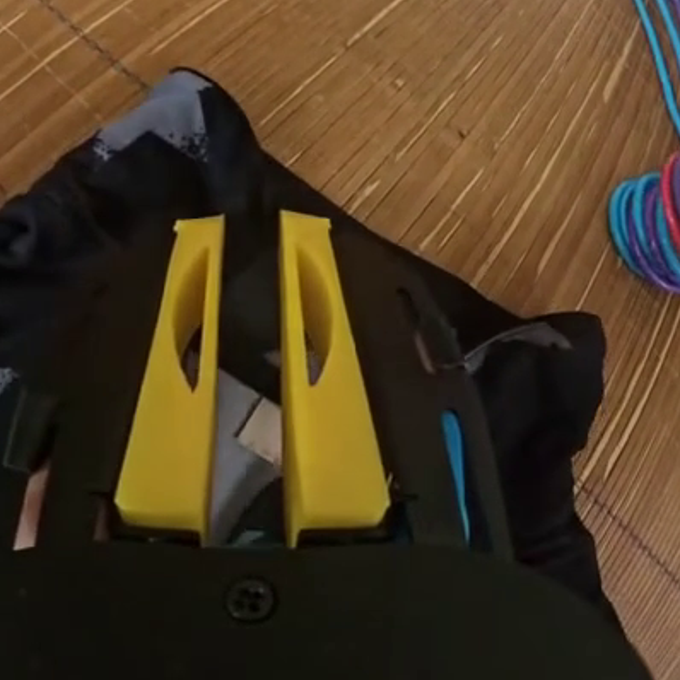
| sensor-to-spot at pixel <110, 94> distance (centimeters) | 27.4 |
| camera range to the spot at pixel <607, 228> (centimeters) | 35.0 |
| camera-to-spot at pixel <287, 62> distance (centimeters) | 30.5 |
